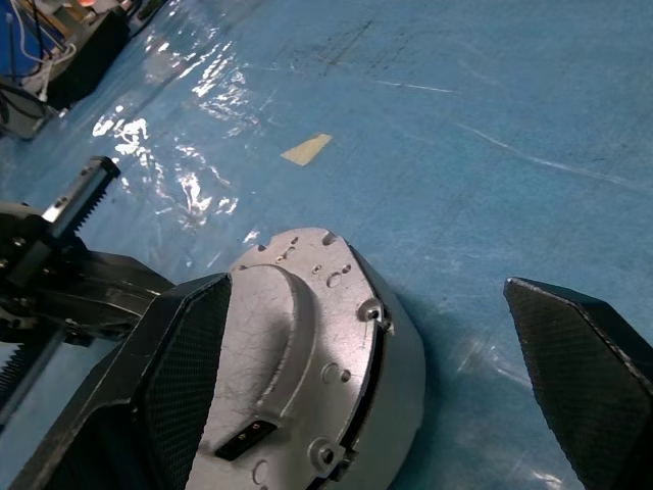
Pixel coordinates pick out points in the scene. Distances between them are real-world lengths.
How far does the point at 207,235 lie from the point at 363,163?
102 millimetres

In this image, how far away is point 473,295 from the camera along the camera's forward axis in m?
0.140

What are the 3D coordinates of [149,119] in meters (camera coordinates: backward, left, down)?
(-0.411, 0.179, -0.133)

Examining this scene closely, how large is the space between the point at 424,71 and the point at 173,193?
0.188 m

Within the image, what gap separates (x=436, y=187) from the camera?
0.559 feet

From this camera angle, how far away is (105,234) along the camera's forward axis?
32.0cm

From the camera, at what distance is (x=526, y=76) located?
0.178 metres

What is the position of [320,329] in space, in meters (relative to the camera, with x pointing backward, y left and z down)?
(-0.110, 0.000, 0.022)

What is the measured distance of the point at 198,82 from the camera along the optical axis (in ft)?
1.293

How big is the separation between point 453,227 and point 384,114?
8.8 centimetres

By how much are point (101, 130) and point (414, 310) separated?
49.2cm

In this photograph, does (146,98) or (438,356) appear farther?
(146,98)

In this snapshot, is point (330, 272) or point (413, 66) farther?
point (413, 66)

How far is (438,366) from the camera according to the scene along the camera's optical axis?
0.435 ft

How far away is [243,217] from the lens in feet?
0.749

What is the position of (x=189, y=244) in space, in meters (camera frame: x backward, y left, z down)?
(-0.242, 0.081, -0.002)

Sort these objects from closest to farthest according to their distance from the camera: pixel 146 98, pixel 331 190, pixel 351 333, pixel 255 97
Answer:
pixel 351 333 < pixel 331 190 < pixel 255 97 < pixel 146 98

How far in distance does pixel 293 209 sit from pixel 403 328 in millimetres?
114

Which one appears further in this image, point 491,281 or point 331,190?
point 331,190

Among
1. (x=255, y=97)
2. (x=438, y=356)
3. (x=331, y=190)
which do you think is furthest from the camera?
(x=255, y=97)

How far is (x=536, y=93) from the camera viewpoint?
0.170m

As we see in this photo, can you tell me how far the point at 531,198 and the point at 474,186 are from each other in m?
0.022

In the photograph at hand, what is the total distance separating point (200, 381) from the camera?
0.079m
